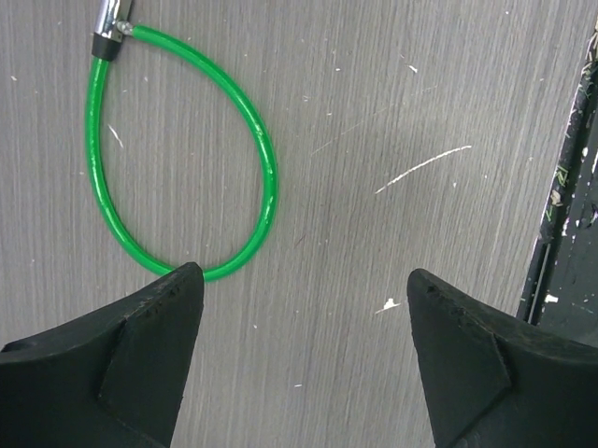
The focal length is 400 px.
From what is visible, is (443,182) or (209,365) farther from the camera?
(209,365)

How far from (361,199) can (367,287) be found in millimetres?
77

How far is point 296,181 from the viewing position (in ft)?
1.124

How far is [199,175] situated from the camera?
1.198 feet

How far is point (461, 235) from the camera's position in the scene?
316 millimetres

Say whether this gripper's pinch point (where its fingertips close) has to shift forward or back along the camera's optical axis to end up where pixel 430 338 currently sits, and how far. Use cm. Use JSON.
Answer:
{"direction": "back", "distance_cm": 3.2}

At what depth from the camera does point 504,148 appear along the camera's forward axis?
296 millimetres

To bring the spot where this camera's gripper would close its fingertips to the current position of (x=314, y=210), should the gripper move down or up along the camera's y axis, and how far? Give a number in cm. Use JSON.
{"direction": "up", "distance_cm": 3.0}

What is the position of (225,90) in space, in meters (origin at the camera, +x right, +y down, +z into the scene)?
(-0.059, -0.109, 0.330)

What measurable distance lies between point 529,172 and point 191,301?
0.269 metres

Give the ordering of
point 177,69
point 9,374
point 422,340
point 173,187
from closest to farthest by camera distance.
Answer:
point 9,374
point 422,340
point 177,69
point 173,187

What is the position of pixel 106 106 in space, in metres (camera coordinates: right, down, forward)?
(-0.178, -0.108, 0.376)

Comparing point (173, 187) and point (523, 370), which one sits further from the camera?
point (173, 187)

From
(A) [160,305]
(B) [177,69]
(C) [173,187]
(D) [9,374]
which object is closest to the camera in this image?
(D) [9,374]

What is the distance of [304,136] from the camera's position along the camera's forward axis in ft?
1.095

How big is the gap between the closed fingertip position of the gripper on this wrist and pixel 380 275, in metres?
0.204

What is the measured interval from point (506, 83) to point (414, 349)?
0.224m

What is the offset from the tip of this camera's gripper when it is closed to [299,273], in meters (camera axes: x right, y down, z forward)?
(-0.001, 0.026, 0.209)

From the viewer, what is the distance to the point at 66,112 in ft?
1.276

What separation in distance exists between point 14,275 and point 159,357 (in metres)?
0.441

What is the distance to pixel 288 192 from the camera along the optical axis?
34.7cm

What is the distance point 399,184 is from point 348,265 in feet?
0.265

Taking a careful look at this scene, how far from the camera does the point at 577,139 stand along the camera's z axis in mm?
283

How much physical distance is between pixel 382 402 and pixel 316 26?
32.6 cm

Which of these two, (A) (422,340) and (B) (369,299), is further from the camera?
(B) (369,299)

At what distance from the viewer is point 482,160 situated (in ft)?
0.990

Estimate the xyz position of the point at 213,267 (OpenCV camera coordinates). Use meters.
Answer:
(-0.080, 0.041, 0.380)
